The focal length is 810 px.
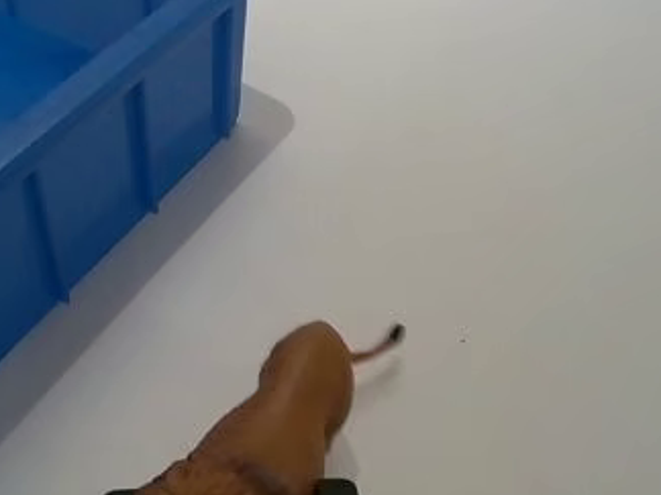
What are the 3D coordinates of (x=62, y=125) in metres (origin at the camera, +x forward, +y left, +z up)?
(0.195, 0.066, 0.031)

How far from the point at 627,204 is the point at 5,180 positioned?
8.56 inches

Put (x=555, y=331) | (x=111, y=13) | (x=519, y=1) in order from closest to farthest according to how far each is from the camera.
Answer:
(x=555, y=331) → (x=111, y=13) → (x=519, y=1)

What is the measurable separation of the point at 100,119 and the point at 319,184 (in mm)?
97

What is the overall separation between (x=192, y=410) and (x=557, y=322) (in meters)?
0.12

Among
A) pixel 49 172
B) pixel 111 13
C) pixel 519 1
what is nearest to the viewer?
pixel 49 172

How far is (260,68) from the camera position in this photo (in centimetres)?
33.7

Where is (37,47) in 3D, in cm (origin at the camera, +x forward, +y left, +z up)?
(32.4, 12.1, 8.3)

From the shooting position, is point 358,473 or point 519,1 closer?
point 358,473

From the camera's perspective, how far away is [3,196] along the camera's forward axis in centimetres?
19.0

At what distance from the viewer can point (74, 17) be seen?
31.7 centimetres

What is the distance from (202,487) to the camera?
0.15 metres

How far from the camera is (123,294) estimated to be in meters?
0.25

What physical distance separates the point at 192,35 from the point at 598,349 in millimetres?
155

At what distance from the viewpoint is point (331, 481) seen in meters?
0.17

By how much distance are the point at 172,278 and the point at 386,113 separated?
0.12 m

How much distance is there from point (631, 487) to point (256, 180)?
154 millimetres

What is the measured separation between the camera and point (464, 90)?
0.34 metres

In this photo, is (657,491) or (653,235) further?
(653,235)

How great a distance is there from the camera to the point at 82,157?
21.7 cm

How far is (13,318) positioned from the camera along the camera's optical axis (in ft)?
0.72

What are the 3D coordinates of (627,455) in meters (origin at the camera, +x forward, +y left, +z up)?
(0.233, -0.081, -0.058)
